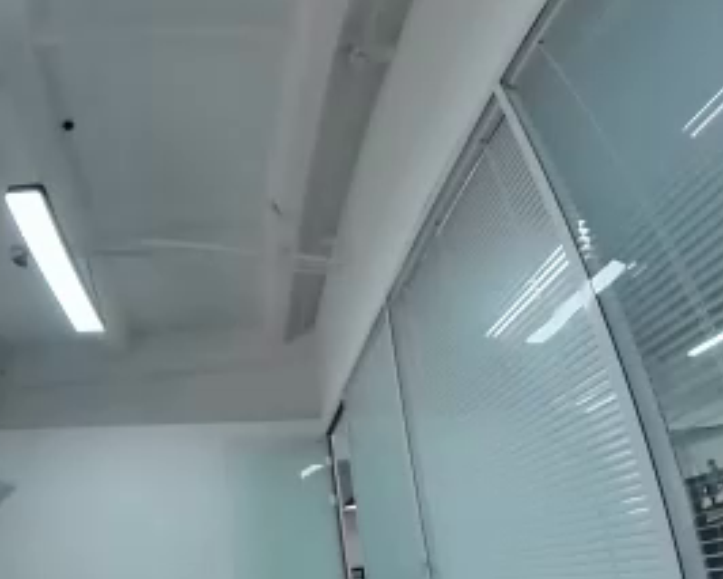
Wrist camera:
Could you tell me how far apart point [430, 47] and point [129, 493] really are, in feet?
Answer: about 10.5ft
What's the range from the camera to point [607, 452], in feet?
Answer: about 1.9ft
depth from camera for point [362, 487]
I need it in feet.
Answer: about 6.7ft
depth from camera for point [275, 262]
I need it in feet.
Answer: about 9.4ft
